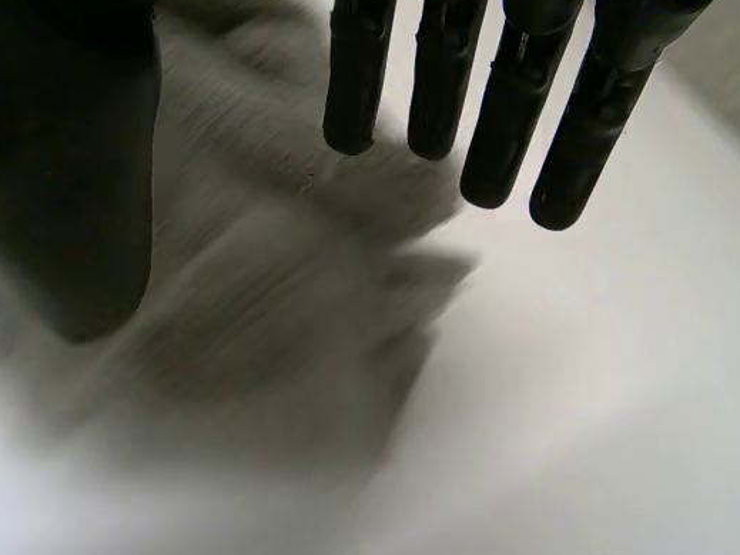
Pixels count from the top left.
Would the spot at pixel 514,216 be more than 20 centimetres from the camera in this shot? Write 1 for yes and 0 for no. 1
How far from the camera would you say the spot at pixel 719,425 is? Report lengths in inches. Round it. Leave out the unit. 17
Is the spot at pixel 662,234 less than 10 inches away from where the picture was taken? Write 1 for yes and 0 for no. 0
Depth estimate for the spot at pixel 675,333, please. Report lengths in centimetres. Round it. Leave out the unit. 46
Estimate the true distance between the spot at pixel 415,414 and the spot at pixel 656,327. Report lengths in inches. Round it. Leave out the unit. 9
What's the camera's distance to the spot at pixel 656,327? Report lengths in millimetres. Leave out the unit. 459
